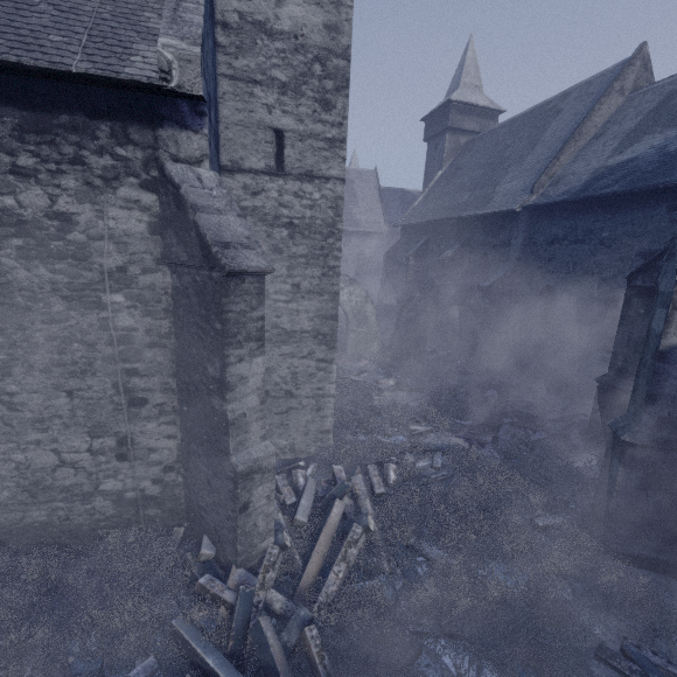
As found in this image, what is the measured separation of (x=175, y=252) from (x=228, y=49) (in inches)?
180

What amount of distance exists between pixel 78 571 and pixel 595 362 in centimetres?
1473

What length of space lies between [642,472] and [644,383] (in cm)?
148

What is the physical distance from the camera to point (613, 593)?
533cm

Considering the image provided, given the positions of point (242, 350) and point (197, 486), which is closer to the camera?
point (242, 350)

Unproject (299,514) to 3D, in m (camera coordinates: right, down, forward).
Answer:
(-0.68, 3.08, 6.46)

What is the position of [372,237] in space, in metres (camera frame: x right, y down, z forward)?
(3.32, -9.59, 35.96)

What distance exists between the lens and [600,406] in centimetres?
901

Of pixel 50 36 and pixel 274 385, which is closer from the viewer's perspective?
pixel 50 36

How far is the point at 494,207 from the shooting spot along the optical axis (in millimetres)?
17115

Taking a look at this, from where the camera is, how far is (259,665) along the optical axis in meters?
4.47

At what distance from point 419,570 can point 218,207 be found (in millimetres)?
6274

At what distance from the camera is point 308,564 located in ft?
18.4

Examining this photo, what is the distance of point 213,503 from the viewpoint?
558cm

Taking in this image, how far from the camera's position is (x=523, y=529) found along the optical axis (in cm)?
661

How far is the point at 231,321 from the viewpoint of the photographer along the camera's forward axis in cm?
461

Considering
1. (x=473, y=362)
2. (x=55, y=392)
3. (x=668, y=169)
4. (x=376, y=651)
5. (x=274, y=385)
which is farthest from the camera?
(x=473, y=362)

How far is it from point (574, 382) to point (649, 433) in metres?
8.26

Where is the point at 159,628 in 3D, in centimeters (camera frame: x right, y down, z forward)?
(-235, 382, 483)

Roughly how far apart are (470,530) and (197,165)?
752 centimetres

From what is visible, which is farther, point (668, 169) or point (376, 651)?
point (668, 169)

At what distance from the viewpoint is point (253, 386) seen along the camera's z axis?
5051 mm

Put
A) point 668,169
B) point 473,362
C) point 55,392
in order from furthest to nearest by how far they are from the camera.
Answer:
1. point 473,362
2. point 668,169
3. point 55,392
